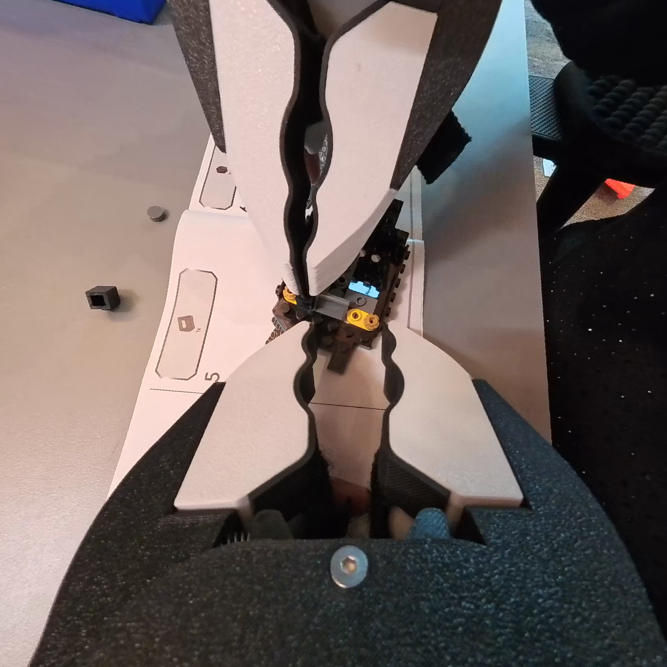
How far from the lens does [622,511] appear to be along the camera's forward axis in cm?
12.4

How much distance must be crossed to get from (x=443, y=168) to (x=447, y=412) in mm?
103

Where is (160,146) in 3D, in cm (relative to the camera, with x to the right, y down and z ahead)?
(-9.8, -10.6, 19.2)

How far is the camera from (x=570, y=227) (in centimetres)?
23.6

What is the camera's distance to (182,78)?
214 mm

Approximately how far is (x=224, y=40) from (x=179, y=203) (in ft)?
0.321

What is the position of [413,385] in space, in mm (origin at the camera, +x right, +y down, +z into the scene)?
(24, 16, 90)

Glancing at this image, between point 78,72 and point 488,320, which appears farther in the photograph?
point 78,72

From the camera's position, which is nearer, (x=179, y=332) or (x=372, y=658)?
(x=372, y=658)

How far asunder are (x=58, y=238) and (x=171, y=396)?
101mm

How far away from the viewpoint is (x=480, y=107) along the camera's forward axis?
0.757 ft

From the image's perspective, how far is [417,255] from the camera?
0.179 m

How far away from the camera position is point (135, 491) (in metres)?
0.066

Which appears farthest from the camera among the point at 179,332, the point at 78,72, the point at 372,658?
the point at 78,72

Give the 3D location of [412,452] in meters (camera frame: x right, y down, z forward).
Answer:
(0.019, 0.028, 0.070)

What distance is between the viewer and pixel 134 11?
223 millimetres

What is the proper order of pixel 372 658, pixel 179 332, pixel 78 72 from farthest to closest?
pixel 78 72 → pixel 179 332 → pixel 372 658

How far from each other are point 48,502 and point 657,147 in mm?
473

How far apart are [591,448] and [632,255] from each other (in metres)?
0.110

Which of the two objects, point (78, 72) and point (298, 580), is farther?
point (78, 72)

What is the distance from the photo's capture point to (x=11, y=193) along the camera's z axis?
17.3cm

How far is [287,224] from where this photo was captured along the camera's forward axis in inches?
4.67

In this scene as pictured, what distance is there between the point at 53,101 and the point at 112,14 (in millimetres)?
85
